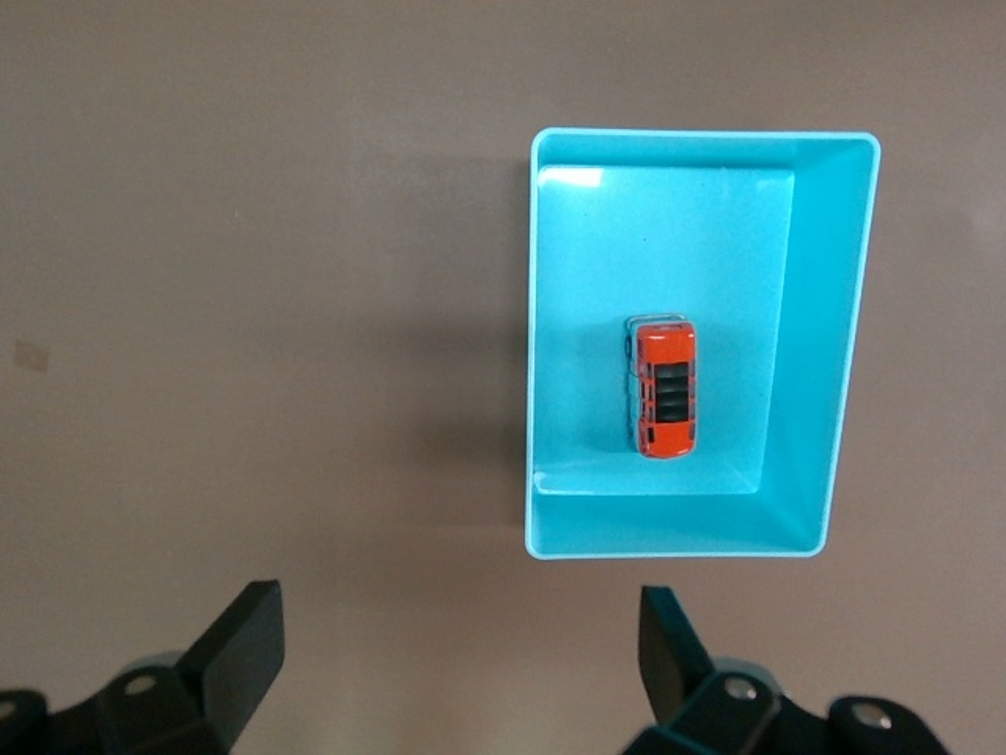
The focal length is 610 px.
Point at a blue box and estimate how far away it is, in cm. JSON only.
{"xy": [734, 232], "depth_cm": 52.3}
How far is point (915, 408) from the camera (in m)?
0.562
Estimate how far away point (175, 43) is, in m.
0.482
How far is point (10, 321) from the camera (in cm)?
52.7
